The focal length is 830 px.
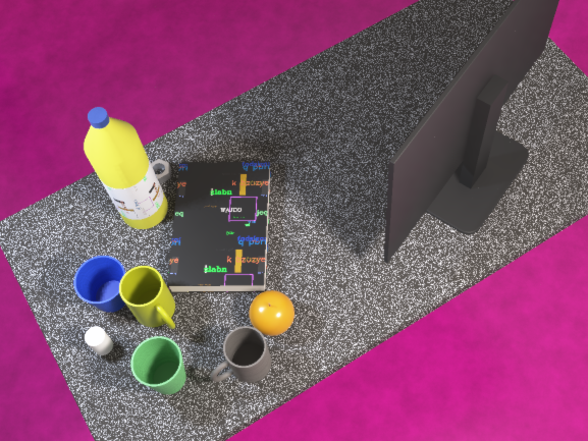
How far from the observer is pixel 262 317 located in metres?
1.38

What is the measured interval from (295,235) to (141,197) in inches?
11.12

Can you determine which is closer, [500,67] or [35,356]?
[500,67]

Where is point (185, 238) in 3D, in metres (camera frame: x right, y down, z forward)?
(-0.192, 0.033, 1.487)

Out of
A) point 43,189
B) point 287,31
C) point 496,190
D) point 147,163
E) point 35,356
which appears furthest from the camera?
point 287,31

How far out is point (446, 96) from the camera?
1.13 meters

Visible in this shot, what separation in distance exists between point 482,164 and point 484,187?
5.2 cm

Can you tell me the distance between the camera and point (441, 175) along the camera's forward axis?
1.37 m

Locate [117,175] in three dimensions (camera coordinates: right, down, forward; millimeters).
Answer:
(-287, -73, 1360)

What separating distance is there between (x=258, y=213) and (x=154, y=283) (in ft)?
0.72

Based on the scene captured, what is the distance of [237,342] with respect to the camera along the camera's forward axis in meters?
1.40

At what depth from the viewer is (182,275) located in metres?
1.46

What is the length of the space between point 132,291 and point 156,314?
6.7cm

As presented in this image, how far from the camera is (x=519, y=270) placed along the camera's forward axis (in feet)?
7.59

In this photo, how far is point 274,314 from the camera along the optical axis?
54.04 inches

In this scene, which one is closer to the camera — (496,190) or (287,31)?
(496,190)

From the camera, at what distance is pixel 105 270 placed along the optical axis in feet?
4.80
